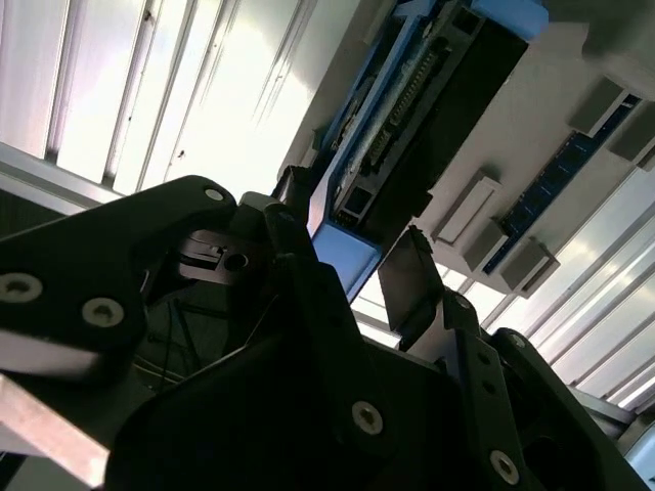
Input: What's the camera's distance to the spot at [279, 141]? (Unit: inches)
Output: 10.7 in
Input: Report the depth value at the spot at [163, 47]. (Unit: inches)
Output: 9.7 in
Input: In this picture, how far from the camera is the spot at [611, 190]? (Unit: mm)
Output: 285 mm
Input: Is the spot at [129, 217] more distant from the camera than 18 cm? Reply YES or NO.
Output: NO
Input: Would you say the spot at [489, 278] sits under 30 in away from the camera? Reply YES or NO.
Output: YES
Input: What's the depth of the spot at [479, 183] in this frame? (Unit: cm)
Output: 26.6 cm
